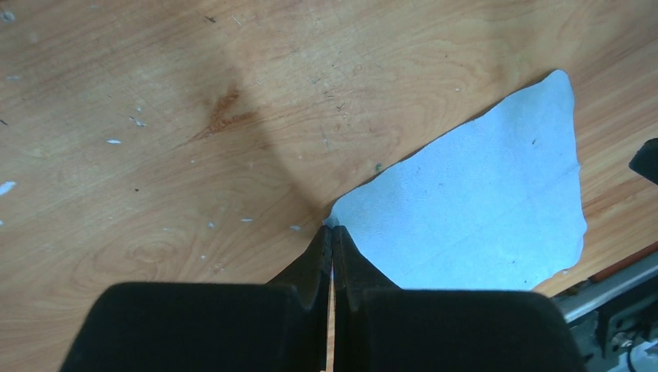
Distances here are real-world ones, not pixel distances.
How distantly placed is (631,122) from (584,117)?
0.034 m

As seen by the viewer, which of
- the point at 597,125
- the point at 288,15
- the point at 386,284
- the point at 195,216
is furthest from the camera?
the point at 597,125

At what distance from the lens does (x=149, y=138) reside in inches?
4.49

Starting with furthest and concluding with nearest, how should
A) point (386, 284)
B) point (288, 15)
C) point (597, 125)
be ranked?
1. point (597, 125)
2. point (288, 15)
3. point (386, 284)

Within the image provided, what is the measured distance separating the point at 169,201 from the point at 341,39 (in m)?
0.087

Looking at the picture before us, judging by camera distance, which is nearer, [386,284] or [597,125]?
[386,284]

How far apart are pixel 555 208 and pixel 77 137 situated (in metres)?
0.224

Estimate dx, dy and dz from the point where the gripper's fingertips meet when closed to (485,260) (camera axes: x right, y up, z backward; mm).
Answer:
(85, -21, -37)

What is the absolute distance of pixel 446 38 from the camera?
12.6 cm

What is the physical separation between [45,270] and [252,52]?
113 millimetres

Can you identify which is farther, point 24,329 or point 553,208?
point 553,208

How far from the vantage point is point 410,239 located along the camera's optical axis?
0.541ft

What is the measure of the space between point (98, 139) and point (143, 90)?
23 millimetres

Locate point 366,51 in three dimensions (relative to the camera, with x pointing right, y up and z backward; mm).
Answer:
(11, 50, -121)

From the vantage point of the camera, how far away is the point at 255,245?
145 mm

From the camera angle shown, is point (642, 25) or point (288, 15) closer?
point (288, 15)

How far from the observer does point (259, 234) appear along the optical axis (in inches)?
5.64

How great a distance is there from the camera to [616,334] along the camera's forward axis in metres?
0.269

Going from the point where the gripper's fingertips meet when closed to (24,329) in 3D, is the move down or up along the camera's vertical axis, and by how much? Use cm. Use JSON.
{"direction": "down", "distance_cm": 3.8}

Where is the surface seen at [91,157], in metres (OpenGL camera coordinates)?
(-0.082, 0.011, -0.112)

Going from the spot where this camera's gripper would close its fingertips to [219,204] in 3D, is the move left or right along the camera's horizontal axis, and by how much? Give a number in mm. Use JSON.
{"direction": "left", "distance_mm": 45}

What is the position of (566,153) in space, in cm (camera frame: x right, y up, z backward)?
(11.8, 1.9, -16.9)

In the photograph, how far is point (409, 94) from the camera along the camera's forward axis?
13.2cm

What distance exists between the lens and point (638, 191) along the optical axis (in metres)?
0.201

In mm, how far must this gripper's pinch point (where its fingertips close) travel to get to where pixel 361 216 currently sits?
14

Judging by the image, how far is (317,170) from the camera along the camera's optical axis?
13.7 centimetres

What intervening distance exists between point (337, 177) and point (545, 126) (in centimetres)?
10.3
